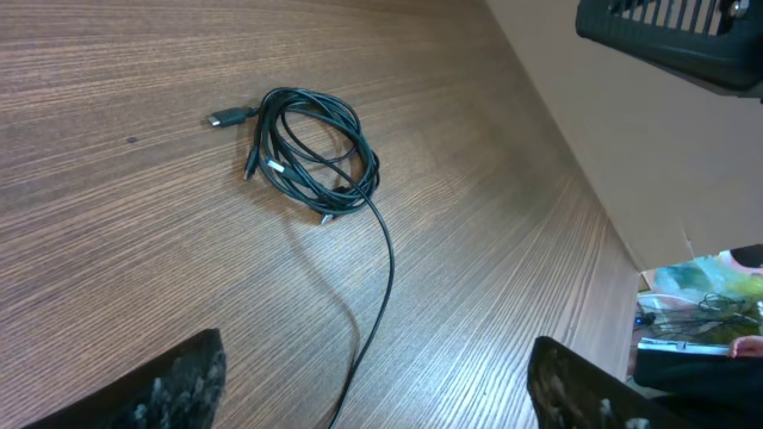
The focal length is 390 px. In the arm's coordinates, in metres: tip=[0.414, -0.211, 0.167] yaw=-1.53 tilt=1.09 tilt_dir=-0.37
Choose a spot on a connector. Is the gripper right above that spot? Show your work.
Connector: at (231, 117)
Where the gripper would land: (189, 389)
Offset right in the picture ≈ -0.014 m, ignoring height (the point only appears right of the landing spot because of the viewpoint)
Offset up in the picture ≈ 0.193 m
Picture right, in the arm's axes = (cos(yaw), sin(yaw)) = (cos(-1.53), sin(-1.53)) = (0.041, -0.999)
Picture up, in the arm's axes = (-sin(yaw), cos(yaw)) = (0.999, 0.041)
Move = offset right · picture right + offset up · picture up = -0.014 · (0.041, -0.999) + 0.193 · (0.999, 0.041) = (0.192, 0.022) m
Target = tip + move = (0.414, -0.211) + (0.192, 0.022) = (0.606, -0.189) m
Distance to move = √(0.192² + 0.022²) = 0.193 m
Lined up (within 0.02 m)? 0.193 ≥ 0.02, so no
